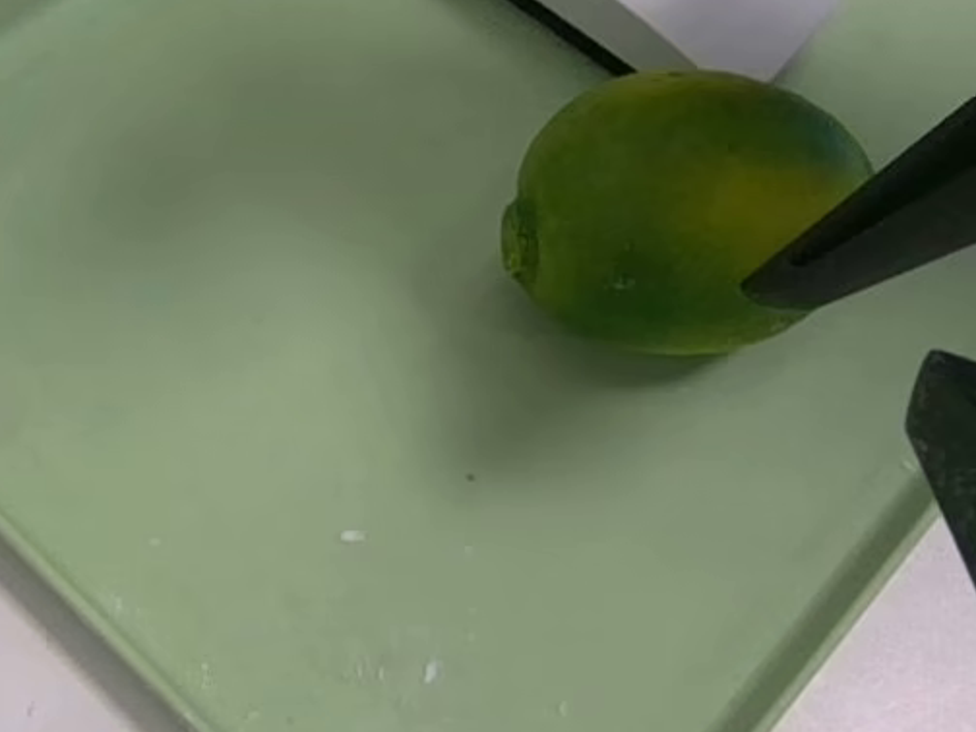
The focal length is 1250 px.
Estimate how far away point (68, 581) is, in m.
0.281
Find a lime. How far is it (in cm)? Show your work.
Position in the image: (688, 167)
Edges: (610, 344), (740, 76)
Span in pixels = √((740 − 610)² + (344 − 76)²) = 298 px
Real span ≈ 6.5 cm
Distance = focal length × real span ÷ span in pixels = 1250 × 6.5 ÷ 298 = 27.3 cm
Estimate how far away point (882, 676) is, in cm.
28.7
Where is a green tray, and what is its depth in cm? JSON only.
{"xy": [473, 554], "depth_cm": 29.0}
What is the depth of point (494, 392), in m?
0.307
